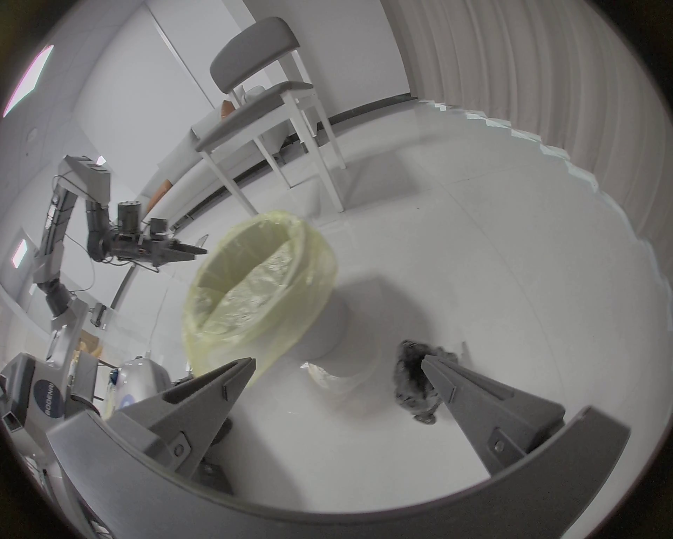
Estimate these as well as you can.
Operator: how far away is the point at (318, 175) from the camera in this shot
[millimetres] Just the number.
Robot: 910
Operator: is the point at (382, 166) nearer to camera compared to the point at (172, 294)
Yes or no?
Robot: Yes.
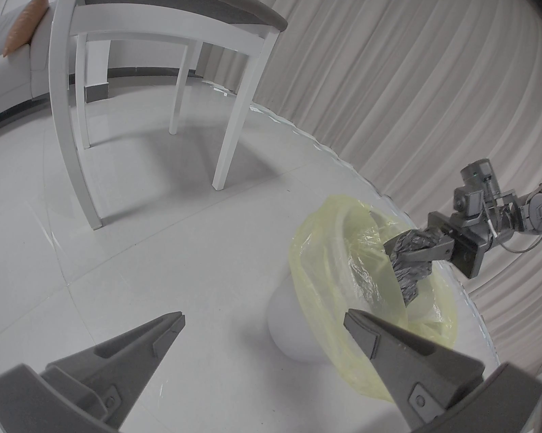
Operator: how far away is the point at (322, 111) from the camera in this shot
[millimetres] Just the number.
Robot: 1216
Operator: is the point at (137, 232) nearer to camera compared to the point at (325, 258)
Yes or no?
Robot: No.
